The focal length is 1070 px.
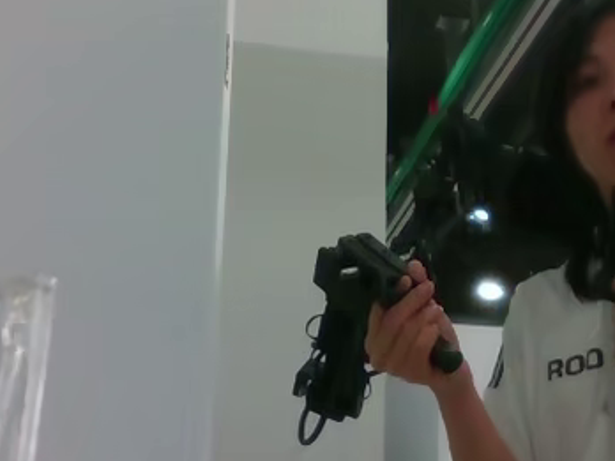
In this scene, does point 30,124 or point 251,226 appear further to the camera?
point 251,226

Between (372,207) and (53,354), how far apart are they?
53.56 inches

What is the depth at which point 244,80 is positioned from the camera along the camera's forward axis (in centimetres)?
214.7

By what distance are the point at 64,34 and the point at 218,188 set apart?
0.17 metres

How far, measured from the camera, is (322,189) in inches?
82.44

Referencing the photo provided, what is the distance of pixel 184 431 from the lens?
0.77 metres

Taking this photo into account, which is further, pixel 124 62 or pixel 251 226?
pixel 251 226

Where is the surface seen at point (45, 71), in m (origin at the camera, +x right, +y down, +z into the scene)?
(-0.198, -0.121, 0.837)

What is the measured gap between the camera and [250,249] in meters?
2.05

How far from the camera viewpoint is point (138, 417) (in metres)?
0.77

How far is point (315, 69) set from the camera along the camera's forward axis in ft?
7.11

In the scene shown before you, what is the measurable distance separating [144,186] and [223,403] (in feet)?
3.93

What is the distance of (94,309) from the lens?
78.5 centimetres

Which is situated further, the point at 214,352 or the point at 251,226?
the point at 251,226

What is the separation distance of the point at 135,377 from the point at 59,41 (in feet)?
0.88

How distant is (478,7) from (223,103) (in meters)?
4.84

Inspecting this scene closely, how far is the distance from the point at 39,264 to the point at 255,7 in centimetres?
148.6

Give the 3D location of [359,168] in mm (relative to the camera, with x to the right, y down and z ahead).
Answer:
(102, -122, 2112)

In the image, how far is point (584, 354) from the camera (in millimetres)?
1084

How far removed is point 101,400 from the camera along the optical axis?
2.513ft

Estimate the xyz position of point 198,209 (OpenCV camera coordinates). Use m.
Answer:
(-0.083, -0.016, 0.827)
